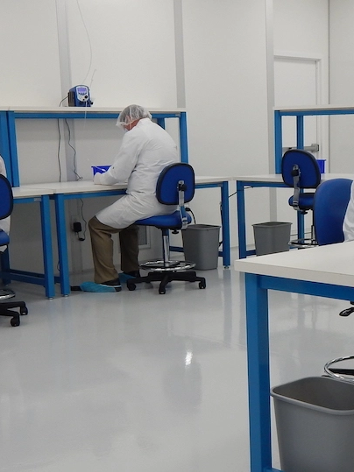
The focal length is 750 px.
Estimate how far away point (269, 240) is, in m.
5.934
